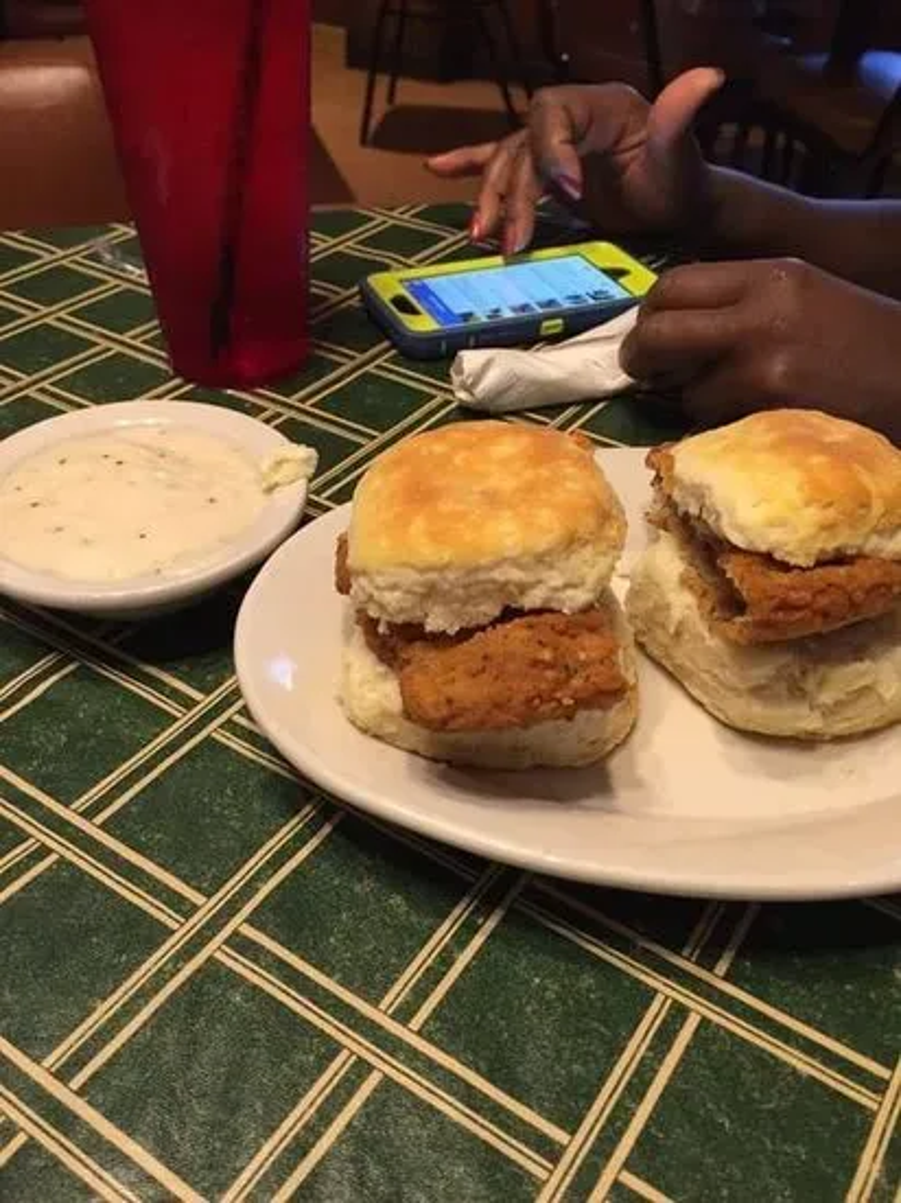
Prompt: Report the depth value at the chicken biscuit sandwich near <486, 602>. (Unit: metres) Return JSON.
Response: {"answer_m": 0.53}

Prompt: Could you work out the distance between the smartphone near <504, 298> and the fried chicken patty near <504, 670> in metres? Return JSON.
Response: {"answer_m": 0.29}

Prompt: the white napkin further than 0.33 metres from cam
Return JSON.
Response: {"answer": true}

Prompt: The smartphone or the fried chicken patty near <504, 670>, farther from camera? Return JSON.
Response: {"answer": "smartphone"}

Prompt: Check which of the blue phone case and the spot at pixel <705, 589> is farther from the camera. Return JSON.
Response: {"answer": "blue phone case"}

